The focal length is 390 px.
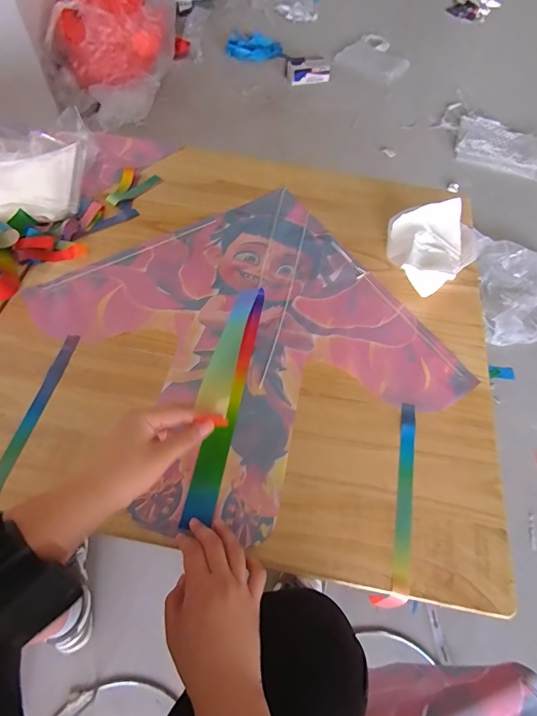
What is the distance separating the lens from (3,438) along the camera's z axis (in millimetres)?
512

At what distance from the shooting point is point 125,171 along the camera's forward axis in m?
0.77

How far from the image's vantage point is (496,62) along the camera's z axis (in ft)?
6.25

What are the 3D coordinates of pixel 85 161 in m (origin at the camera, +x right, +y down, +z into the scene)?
(-0.358, -0.386, 0.764)

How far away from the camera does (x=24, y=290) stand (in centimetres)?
62.9

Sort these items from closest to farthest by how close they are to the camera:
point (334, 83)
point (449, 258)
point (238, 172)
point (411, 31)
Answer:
point (449, 258) < point (238, 172) < point (334, 83) < point (411, 31)

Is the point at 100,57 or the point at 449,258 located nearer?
the point at 449,258

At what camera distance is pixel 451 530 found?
0.50 metres

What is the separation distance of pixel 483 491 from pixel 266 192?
63.8 cm

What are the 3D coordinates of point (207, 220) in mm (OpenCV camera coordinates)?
(-115, -259, 732)

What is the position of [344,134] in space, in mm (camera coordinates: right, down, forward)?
(333, -984, 1716)

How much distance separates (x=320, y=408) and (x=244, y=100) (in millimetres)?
1838

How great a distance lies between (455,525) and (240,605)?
293 millimetres

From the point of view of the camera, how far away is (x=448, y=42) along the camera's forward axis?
2069 millimetres

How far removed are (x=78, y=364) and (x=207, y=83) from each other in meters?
1.89

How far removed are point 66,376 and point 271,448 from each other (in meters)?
0.31

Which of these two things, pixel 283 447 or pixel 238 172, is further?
pixel 238 172

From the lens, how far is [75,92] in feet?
5.26

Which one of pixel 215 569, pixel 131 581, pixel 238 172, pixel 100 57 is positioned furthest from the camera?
pixel 100 57

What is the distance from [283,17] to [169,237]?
2260 millimetres

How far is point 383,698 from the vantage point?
0.54 metres

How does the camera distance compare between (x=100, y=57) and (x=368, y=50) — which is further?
(x=368, y=50)

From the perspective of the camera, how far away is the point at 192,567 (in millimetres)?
410
